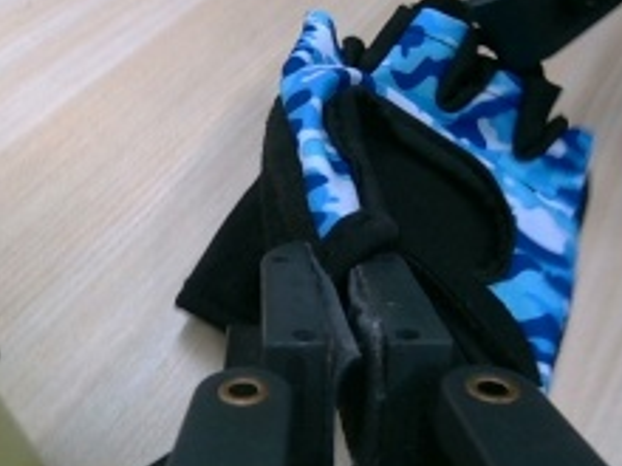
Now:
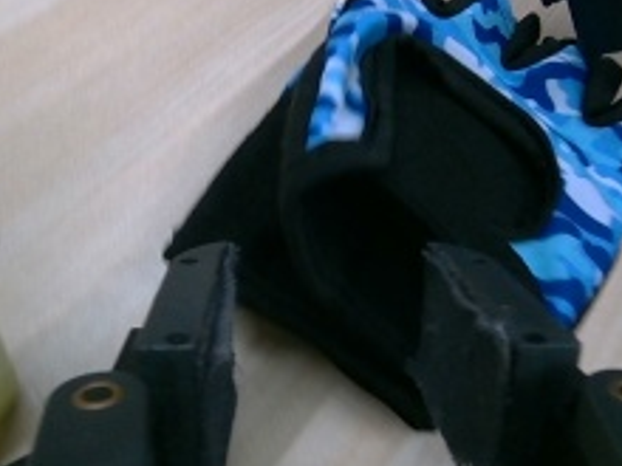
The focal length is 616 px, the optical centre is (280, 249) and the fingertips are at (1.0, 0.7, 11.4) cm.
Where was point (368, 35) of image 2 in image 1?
[327, 94]
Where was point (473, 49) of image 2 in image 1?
[409, 96]
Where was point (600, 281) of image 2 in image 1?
[567, 310]
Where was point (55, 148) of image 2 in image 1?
[61, 244]
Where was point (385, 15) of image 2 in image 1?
[333, 71]
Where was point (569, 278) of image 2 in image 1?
[542, 314]
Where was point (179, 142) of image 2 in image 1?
[170, 223]
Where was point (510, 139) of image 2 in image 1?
[458, 182]
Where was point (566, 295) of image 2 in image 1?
[544, 332]
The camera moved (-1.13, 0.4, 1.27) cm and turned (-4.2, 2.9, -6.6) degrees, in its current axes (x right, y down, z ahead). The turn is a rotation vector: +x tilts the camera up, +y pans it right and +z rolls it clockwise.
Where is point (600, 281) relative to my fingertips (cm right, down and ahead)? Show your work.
In image 1: (567, 310)
Lens distortion: small
Corrected for the turn = (567, 310) rotated by (4.2, -2.9, 6.6) degrees = (522, 294)
Disparity in x = 522 - 600 = -78 px
Pixels from centre = 522 - 280 = 242 px
Depth = (focal length × move right - pixels from centre × move ahead) / disparity = (616 × (-1.13) - 242 × 1.27) / (-78) = (-696.08 - 307.34) / (-78) = -1003.42 / (-78) = 12.9 cm
Right of the camera = (x - centre x) × depth / focal length = (600 - 280) × 12.9 / 616 = 6.7 cm
Down from the camera = (y - centre y) × depth / focal length = (281 - 249) × 12.9 / 616 = 0.7 cm
From the fingertips = (right, down, depth) - fingertips = (6.7, 0.7, 12.9) - (1.0, 0.7, 11.4) = (5.7, 0.0, 1.5) cm
Between the fingers? no
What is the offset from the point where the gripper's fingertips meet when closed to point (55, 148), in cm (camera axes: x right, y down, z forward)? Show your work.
In image 1: (61, 244)
Lens distortion: small
Corrected for the turn = (61, 244) rotated by (4.2, -2.9, 6.6) degrees = (29, 171)
Disparity in x = 29 - 55 = -26 px
Pixels from centre = 29 - 280 = -251 px
Depth = (focal length × move right - pixels from centre × move ahead) / disparity = (616 × (-1.13) - (-251) × 1.27) / (-26) = (-696.08 - (-318.77)) / (-26) = -377.31 / (-26) = 14.5 cm
Right of the camera = (x - centre x) × depth / focal length = (55 - 280) × 14.5 / 616 = -5.3 cm
Down from the camera = (y - centre y) × depth / focal length = (148 - 249) × 14.5 / 616 = -2.4 cm
From the fingertips = (right, down, depth) - fingertips = (-5.3, -2.4, 14.5) - (1.0, 0.7, 11.4) = (-6.3, -3.1, 3.1) cm
Between the fingers? no
